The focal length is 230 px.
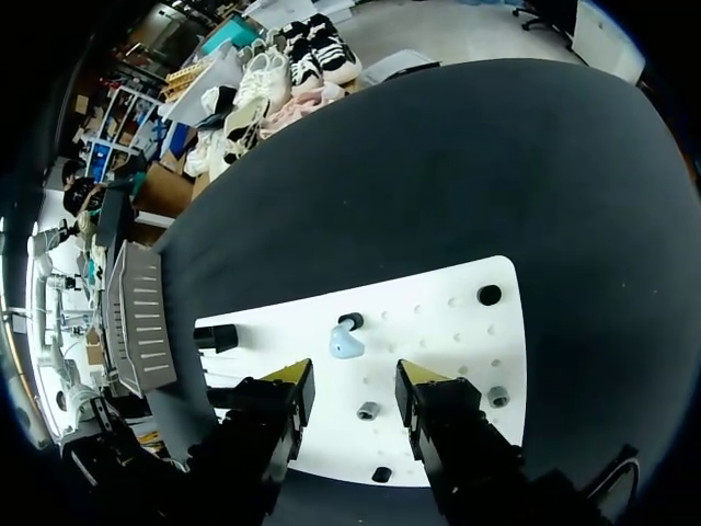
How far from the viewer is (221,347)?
15.6cm

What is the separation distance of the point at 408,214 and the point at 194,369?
1.023ft

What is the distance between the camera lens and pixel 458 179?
129 mm

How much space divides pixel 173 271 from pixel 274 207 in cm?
22.3

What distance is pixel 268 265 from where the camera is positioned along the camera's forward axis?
183 mm

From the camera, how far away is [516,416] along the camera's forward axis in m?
0.10

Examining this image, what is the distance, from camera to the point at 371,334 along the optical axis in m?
0.14

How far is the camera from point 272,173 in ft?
0.62

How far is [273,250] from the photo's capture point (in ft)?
0.60

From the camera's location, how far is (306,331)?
15.5 centimetres

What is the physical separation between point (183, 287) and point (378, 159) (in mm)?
284

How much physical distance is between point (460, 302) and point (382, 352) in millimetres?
54

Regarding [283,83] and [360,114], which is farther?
[283,83]

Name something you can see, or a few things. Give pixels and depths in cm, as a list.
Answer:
- white board (460, 328): 11.7 cm

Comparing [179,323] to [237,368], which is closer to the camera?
[237,368]

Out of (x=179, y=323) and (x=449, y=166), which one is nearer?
(x=449, y=166)

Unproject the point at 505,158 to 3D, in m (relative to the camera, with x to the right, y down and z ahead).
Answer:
(0.100, -0.078, 0.116)

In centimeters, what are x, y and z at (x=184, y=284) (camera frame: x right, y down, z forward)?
(-22.8, 1.2, 24.7)
